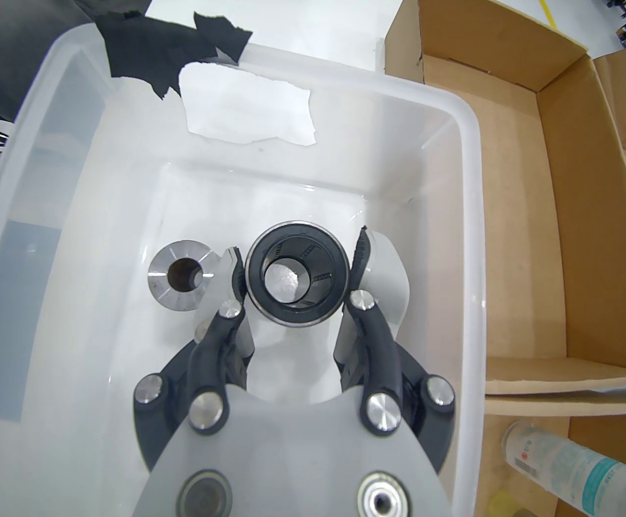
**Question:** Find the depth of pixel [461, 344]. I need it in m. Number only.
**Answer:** 0.10

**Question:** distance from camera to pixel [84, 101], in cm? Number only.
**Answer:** 10

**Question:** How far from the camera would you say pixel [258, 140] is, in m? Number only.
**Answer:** 0.15

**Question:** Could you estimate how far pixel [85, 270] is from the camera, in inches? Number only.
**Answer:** 5

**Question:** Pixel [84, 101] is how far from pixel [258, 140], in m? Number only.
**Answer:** 0.09

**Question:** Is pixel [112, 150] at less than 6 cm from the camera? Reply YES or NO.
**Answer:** NO

